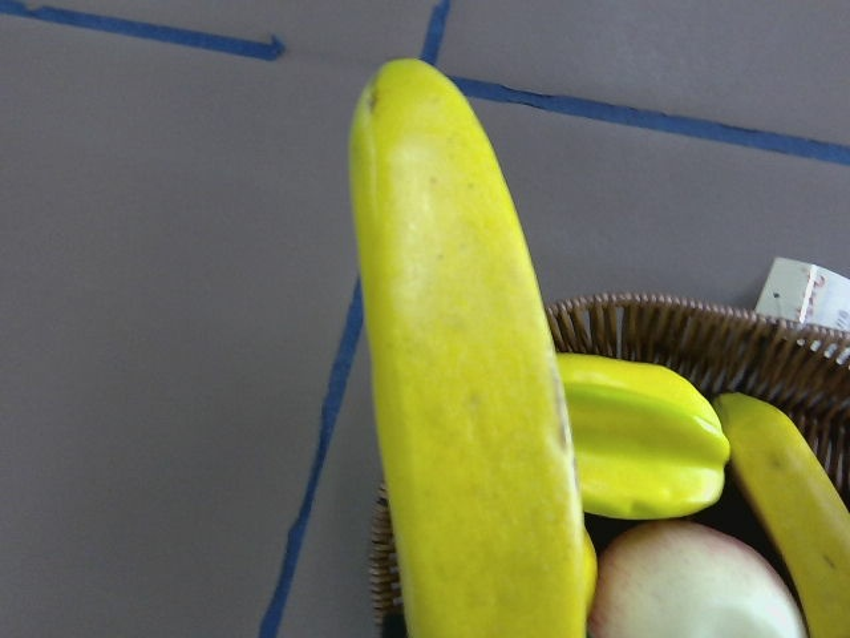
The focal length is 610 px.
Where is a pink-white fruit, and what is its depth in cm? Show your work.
Pixel: (678, 578)
Opposite edges: (598, 578), (780, 578)
Apparent span = 780 - 598 = 182 px
Real span ~ 6.6 cm
Distance = focal length * real span / apparent span = 610 * 6.6 / 182 = 22.1 cm
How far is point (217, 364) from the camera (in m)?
0.343
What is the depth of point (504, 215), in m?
0.134
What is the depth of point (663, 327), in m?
0.275
